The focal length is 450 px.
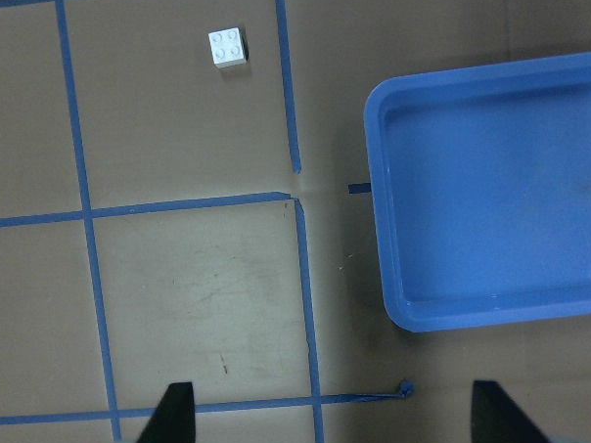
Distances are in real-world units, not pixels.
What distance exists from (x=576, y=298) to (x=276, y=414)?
1.172 feet

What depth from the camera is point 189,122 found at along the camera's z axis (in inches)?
20.02

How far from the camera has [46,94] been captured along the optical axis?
51.5 centimetres

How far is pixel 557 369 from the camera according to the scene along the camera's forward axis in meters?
0.508

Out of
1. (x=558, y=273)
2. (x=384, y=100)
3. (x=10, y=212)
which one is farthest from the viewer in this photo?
(x=10, y=212)

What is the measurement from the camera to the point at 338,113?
498mm

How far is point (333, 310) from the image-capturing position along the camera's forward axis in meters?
0.517

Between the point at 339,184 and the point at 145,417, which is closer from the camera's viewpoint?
the point at 339,184

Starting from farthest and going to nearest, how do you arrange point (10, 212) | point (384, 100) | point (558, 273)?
point (10, 212) > point (558, 273) > point (384, 100)

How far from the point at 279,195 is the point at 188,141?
11.9 cm

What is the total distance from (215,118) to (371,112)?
172 mm

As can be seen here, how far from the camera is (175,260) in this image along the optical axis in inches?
20.60

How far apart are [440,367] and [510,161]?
243 millimetres

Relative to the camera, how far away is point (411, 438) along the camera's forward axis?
1.723 feet

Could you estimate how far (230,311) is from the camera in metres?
0.525

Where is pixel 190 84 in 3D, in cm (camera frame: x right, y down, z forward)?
(-11.7, -15.2, 50.5)

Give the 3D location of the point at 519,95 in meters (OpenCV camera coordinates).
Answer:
(0.239, -0.135, 0.481)

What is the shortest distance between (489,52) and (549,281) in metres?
0.259

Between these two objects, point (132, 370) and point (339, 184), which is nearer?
point (339, 184)

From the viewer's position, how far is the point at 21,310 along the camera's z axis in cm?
54.0

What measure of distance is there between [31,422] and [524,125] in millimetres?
670

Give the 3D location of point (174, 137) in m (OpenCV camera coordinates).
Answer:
(-0.136, -0.095, 0.511)

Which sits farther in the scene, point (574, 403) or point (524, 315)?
point (574, 403)
